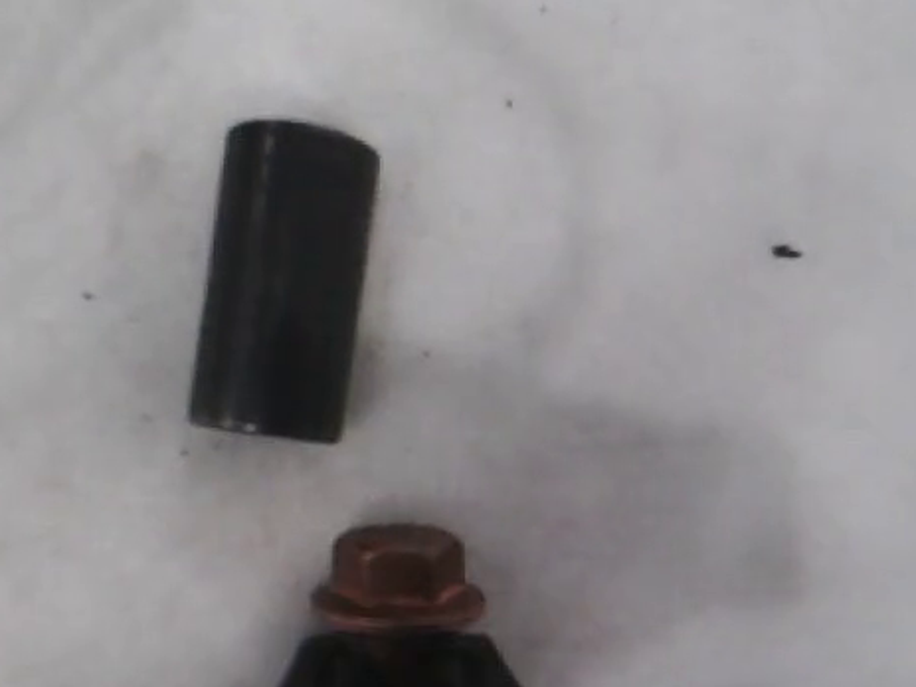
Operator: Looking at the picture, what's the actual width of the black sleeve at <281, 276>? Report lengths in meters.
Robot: 0.017 meters
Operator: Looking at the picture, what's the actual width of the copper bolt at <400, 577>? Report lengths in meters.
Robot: 0.016 meters
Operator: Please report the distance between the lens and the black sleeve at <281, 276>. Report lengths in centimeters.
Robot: 10.5 centimeters
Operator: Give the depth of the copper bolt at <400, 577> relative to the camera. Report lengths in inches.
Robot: 4.4 inches
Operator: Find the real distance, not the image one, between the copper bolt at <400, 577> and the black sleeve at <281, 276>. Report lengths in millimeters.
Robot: 36 millimeters
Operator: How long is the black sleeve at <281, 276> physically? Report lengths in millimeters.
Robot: 34 millimeters
